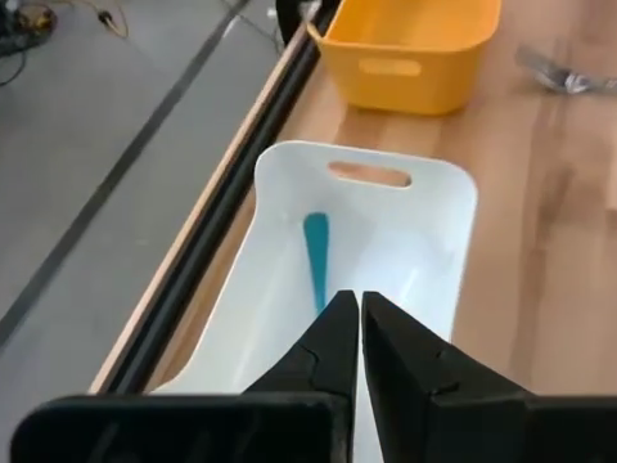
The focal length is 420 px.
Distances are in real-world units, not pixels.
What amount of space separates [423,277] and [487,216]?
2.77 inches

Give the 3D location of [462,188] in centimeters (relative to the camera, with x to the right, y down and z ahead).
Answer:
(8.8, -2.5, 23.5)

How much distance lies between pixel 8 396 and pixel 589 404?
161.4cm

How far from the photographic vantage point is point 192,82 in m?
1.790

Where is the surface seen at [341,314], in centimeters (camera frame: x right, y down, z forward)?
(0.7, 1.8, 8.8)

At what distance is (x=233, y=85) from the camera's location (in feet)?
5.663

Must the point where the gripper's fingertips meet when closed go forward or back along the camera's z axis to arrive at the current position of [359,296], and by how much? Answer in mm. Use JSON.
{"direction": "forward", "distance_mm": 183}

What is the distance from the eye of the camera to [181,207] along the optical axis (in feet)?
4.824

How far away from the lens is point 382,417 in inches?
3.19

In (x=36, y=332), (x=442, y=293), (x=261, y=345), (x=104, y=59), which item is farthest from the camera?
(x=104, y=59)

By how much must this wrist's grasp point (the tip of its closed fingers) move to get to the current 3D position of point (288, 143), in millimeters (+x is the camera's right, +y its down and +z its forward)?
(-26, -76, 159)

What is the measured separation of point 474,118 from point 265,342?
9.96 inches

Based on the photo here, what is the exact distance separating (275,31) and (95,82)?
2.820 feet

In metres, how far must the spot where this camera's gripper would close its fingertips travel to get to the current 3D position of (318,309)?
0.183

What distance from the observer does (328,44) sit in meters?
0.320

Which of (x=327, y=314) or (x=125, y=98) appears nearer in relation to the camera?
(x=327, y=314)

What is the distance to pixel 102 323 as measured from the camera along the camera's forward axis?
1315 mm

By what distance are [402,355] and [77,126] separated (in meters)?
2.063

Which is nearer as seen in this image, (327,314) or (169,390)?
(327,314)

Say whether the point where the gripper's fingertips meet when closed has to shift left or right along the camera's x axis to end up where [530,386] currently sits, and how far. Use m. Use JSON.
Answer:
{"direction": "right", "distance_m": 0.122}

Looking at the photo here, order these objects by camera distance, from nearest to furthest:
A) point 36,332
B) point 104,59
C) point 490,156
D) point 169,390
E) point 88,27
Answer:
point 169,390, point 490,156, point 36,332, point 104,59, point 88,27

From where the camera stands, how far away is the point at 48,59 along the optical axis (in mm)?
2103

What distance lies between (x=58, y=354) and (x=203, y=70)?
123.9 centimetres

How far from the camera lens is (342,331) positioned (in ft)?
0.260

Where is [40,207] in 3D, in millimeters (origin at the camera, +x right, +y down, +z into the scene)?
(-1028, -91, 1618)

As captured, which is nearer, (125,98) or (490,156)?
(490,156)

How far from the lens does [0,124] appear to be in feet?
6.328
